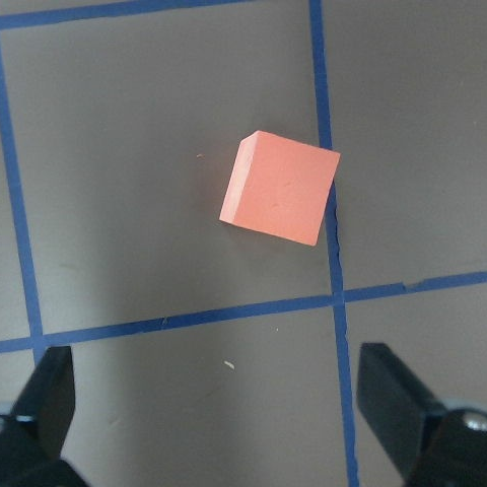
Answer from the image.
Operator: Side of the orange block with respect to the end effector: left or right?
Robot: Right.
Operator: What is the depth value of the orange block? No need to be exact.
Robot: About 0.31 meters.
Operator: The orange block relative to the end effector axis, up/down, as seen from the wrist camera? No need to be exact.
Robot: Up by 0.05 meters.
